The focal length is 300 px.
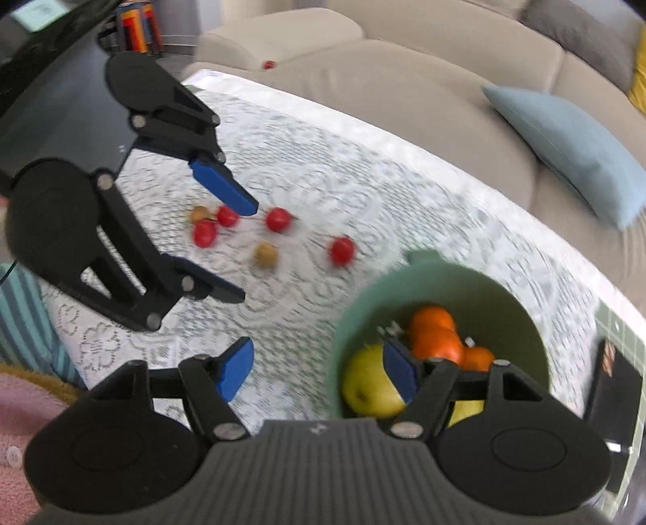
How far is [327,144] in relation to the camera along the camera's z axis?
46.1 centimetres

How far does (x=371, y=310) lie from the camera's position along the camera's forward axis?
0.26 metres

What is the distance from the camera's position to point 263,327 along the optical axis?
29.5 cm

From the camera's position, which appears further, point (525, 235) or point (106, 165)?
point (525, 235)

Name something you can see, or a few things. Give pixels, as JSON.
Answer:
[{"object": "striped cloth", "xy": [20, 323]}]

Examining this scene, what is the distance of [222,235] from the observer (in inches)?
13.93

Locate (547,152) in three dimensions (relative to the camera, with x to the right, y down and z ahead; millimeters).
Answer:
(485, -253, 469)

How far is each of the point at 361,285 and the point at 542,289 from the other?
0.855ft

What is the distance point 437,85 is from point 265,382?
2.439ft

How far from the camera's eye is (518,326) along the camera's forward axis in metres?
0.23

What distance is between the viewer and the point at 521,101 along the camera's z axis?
1.579ft

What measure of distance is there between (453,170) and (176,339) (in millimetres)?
470

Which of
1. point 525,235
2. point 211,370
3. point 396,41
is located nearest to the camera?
point 211,370

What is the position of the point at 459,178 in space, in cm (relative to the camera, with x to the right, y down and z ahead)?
(22.7, -15.0, 43.5)

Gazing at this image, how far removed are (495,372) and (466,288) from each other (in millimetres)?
196

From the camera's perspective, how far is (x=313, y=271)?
0.33 meters

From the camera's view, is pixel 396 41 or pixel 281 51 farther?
pixel 396 41

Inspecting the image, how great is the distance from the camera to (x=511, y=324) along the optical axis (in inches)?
9.24
